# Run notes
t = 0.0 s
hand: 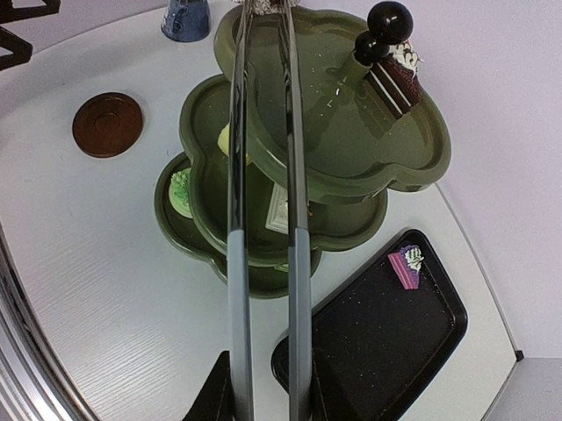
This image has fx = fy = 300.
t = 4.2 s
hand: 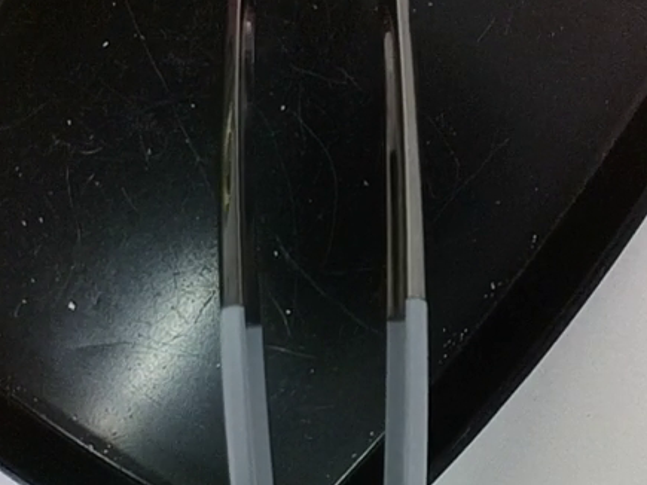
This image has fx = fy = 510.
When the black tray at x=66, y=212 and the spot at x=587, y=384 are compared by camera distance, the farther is the spot at x=587, y=384.
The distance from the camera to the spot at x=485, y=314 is 176 millimetres.
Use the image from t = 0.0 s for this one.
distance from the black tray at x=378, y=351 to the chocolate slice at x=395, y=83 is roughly 393 millimetres
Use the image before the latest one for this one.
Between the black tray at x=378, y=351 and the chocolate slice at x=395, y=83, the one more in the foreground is the chocolate slice.
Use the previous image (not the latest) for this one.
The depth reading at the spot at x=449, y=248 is 530 millimetres.
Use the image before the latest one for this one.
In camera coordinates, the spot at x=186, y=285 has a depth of 369 millimetres.
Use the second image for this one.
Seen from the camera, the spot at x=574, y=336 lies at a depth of 183 millimetres.
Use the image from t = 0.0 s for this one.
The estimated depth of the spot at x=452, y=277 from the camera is 514 millimetres.
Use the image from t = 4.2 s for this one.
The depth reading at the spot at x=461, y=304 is 175 millimetres.
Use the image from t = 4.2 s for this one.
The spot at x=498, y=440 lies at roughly 189 millimetres from the camera.
